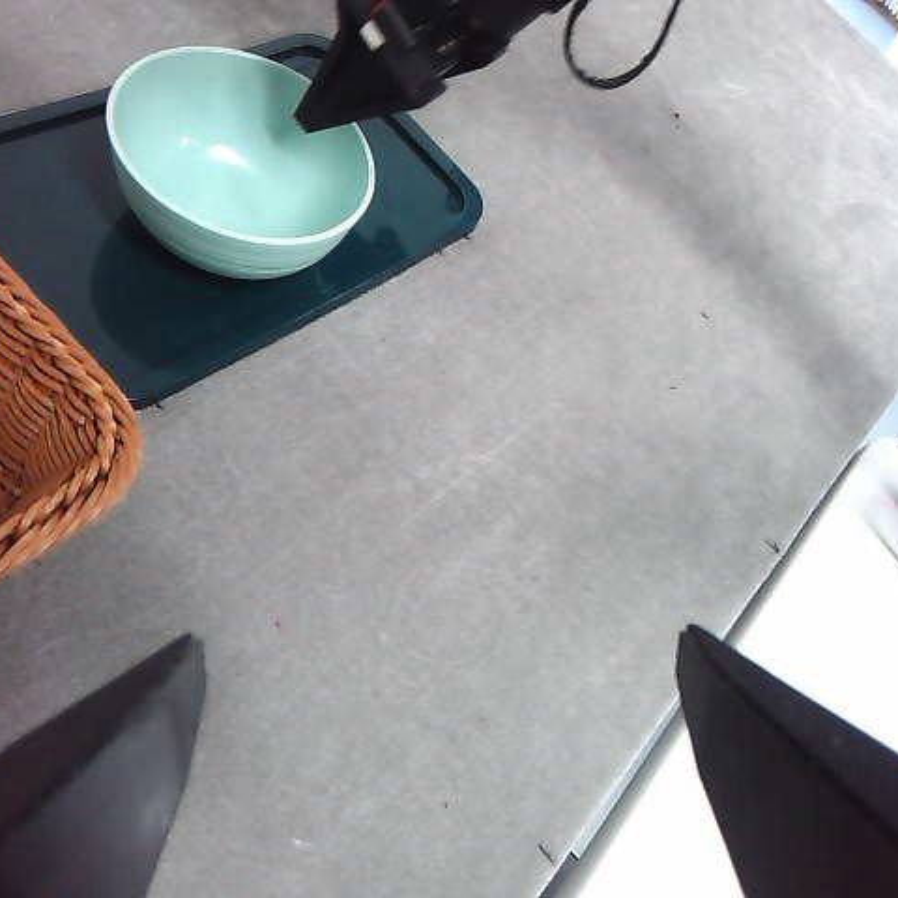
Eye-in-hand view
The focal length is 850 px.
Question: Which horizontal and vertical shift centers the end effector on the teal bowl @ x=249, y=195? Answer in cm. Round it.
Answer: left by 10 and up by 4

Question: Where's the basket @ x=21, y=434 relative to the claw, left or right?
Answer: left

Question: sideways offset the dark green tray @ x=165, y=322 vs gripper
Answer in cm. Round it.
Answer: left by 13

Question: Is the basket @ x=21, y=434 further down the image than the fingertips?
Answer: no

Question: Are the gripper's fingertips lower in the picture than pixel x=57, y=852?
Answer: no

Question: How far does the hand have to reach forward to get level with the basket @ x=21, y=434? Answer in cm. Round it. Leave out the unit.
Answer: 19

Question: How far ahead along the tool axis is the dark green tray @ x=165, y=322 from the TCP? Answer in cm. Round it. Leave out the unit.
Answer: 28

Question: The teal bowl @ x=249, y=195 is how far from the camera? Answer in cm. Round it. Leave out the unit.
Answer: 45

